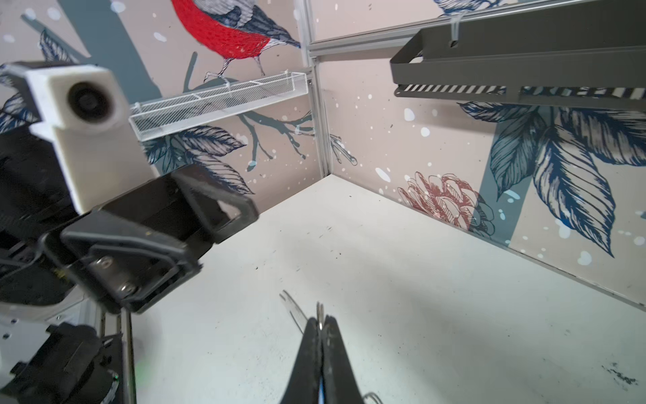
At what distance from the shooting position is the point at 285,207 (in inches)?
30.24

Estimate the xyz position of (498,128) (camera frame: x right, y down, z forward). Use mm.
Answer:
(365, -135, 470)

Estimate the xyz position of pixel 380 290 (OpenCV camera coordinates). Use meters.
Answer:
(0.121, 0.179, 0.475)

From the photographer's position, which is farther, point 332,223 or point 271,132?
point 271,132

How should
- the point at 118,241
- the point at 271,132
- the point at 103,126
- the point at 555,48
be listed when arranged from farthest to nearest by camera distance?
1. the point at 271,132
2. the point at 555,48
3. the point at 103,126
4. the point at 118,241

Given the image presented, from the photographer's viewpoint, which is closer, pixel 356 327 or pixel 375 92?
pixel 356 327

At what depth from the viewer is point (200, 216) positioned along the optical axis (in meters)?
0.187

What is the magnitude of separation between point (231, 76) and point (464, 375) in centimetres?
80.2

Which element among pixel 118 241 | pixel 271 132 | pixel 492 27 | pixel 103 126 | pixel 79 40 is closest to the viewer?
pixel 118 241

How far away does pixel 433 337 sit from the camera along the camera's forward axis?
15.24 inches

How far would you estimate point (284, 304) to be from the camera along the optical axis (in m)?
0.480

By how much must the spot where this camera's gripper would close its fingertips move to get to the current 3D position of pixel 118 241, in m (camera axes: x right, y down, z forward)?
(-0.105, -0.029, 0.024)

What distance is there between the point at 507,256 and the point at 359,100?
53.9cm

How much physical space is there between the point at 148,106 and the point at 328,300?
57.6 cm

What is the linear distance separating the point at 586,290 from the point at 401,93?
0.478 m

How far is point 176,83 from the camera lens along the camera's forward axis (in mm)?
573

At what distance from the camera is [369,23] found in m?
0.580

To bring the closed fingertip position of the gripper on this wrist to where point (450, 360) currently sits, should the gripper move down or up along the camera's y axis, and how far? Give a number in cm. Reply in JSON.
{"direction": "down", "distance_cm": 18.9}

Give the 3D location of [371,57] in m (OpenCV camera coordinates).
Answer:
(0.133, -0.358, 0.617)

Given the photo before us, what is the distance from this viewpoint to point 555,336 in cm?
36.3

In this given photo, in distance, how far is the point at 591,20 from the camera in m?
0.297

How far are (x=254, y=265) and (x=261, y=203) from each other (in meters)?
0.297

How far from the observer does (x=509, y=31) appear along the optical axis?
1.182ft

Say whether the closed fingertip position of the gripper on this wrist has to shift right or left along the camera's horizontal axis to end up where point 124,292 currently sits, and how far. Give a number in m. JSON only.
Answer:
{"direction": "left", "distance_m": 0.119}

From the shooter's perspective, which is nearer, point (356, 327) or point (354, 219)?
point (356, 327)

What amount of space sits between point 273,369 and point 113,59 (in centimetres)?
67.7

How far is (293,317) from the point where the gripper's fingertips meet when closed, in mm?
401
